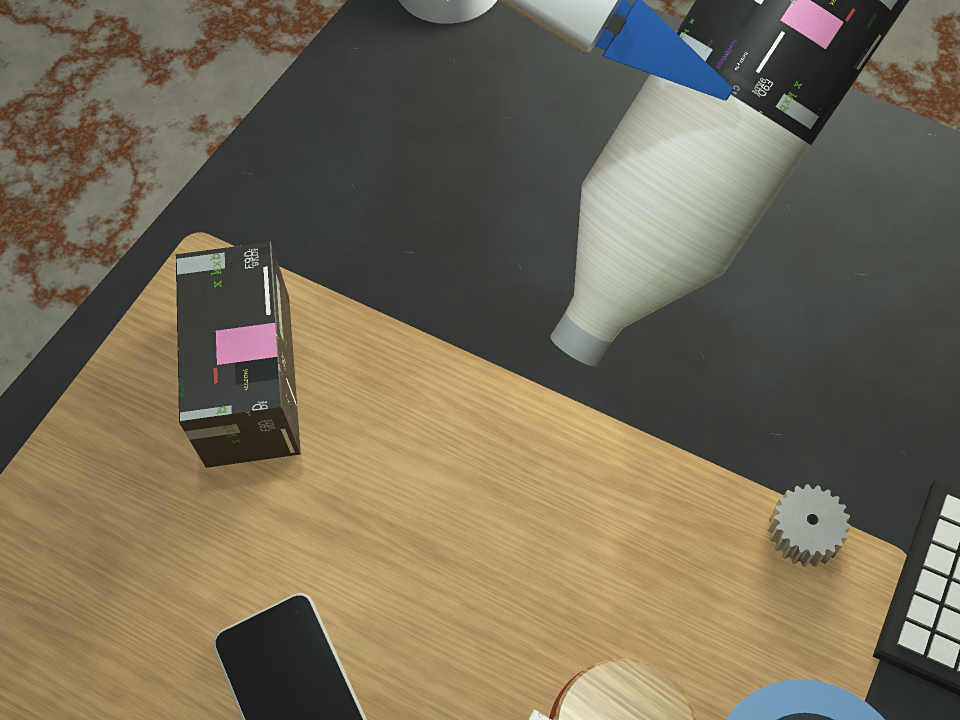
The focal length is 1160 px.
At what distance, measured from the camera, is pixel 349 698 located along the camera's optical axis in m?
0.730

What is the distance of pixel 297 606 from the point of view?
75.9cm

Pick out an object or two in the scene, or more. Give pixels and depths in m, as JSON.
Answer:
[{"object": "bottle", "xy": [709, 155], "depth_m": 0.555}]

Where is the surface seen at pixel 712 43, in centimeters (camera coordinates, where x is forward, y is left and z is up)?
(55.1, -11.0, 15.0)

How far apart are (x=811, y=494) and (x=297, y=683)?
0.356 meters

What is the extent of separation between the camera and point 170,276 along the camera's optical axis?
0.894 m

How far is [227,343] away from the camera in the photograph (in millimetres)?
777

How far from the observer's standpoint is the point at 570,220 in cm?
90.9

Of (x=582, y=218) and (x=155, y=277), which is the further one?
(x=155, y=277)

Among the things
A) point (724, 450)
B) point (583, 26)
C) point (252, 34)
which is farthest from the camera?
point (252, 34)

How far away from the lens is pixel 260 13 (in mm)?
2174

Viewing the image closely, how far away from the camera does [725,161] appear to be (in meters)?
0.556

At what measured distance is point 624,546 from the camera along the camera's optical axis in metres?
0.781

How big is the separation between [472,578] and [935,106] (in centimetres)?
159.6

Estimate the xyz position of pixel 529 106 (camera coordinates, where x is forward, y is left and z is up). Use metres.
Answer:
(0.965, -0.041, 0.210)

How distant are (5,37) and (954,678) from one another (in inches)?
79.76

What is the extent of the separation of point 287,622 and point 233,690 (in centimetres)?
5.3
